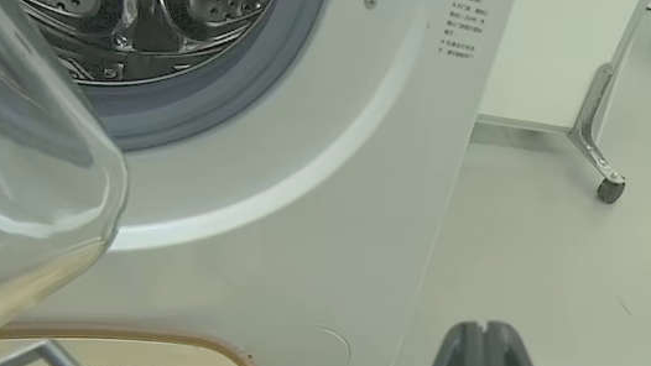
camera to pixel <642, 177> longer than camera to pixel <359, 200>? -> Yes.
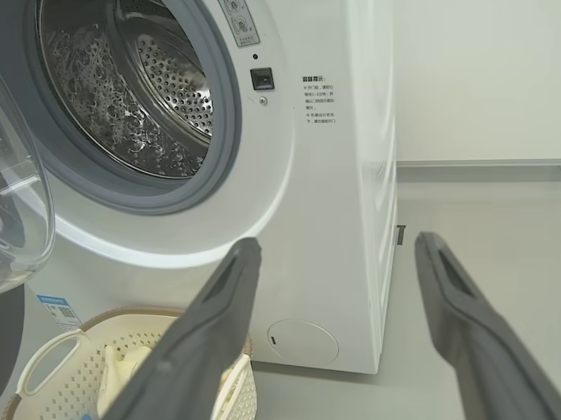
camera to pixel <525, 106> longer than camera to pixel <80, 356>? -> Yes.
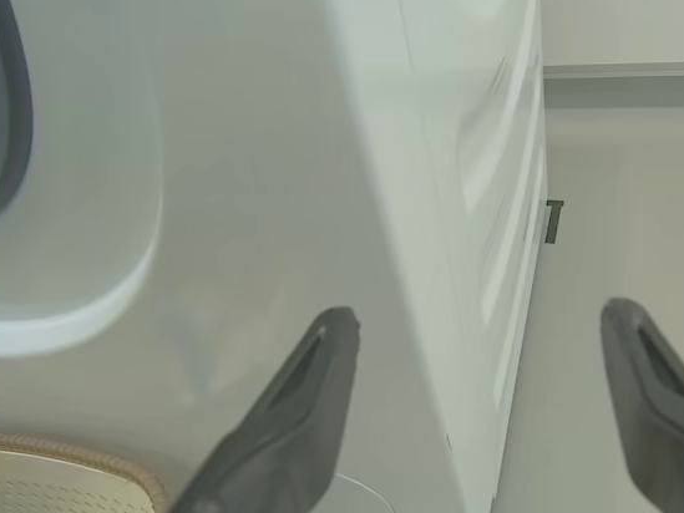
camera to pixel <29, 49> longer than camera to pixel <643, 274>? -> No.
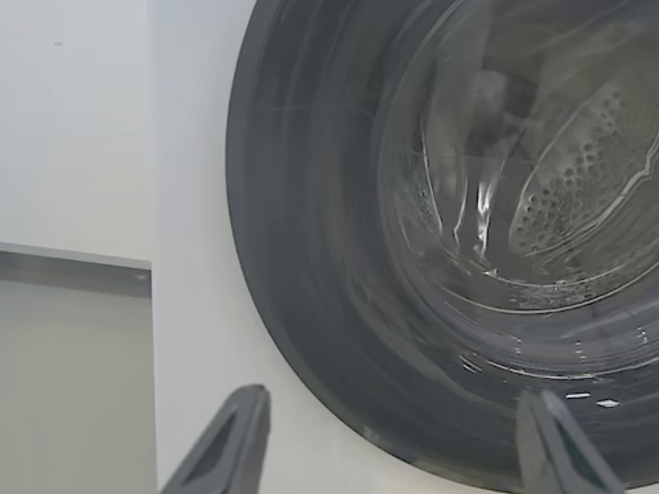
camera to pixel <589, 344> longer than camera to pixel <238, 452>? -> Yes.
